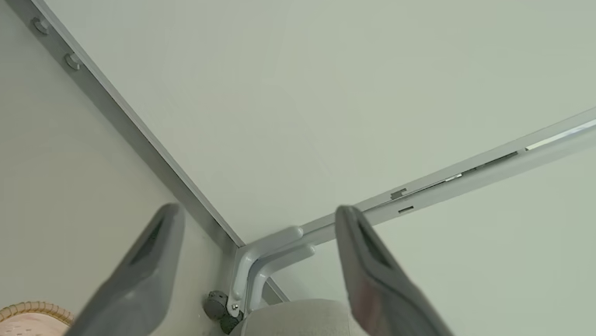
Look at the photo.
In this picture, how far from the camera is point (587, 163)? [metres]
0.846 metres

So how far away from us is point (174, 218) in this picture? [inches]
3.8 inches

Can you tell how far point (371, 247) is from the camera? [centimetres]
9.2 centimetres

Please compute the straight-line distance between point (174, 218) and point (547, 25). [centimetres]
79.6 centimetres

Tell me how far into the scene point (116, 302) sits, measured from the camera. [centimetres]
6.9 centimetres

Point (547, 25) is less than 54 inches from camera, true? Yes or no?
yes

